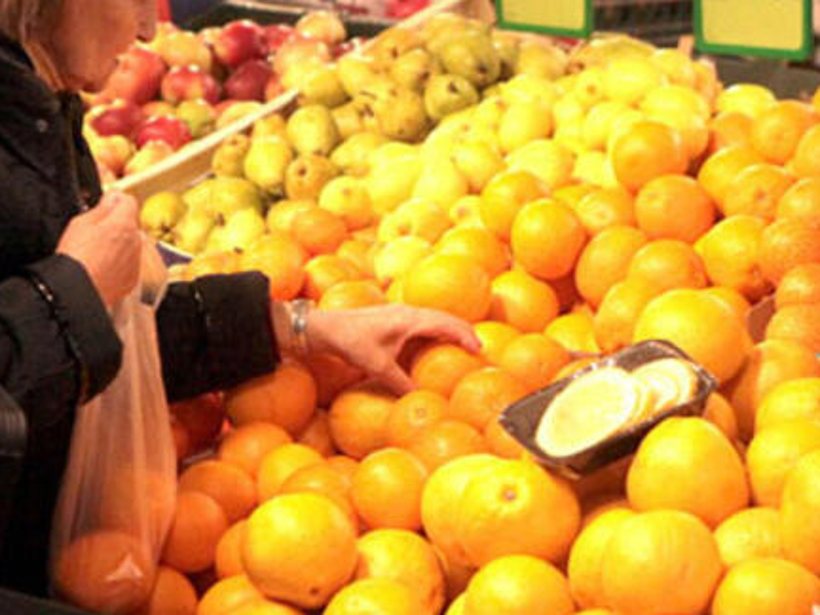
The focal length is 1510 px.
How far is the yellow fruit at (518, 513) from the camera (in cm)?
177.2
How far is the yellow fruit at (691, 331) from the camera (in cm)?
202.9
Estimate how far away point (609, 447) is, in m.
1.874
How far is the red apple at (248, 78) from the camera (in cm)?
448.4
